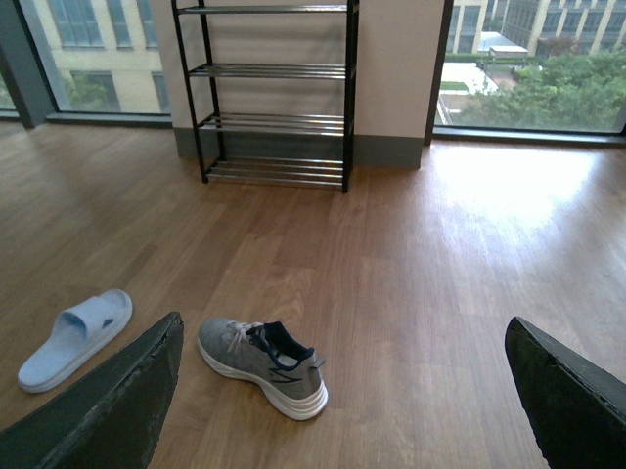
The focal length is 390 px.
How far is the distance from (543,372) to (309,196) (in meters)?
1.22

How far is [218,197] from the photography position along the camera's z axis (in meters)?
1.28

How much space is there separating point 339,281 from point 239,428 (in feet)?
1.33

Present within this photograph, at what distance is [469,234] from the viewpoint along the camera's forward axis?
3.603 ft

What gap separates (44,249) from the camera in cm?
102.2

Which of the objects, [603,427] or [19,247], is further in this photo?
[19,247]

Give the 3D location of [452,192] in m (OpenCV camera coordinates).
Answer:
(0.467, -0.155, 1.306)

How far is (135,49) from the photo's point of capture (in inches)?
67.99

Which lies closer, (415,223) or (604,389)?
(604,389)

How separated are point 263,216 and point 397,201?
1.424 feet

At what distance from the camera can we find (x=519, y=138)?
5.354 ft

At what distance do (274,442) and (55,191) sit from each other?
3.877 ft

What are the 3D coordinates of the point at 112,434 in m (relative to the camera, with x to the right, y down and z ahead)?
(-0.036, 0.035, 0.070)

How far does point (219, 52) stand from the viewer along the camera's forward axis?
129.9 centimetres

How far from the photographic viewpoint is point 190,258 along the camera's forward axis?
993 mm

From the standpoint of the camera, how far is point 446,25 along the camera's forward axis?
137.0 centimetres

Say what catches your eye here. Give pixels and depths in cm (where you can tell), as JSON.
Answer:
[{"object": "sneaker", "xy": [262, 364], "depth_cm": 60.5}, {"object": "shoe rack", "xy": [275, 93]}]

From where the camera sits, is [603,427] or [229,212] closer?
[603,427]
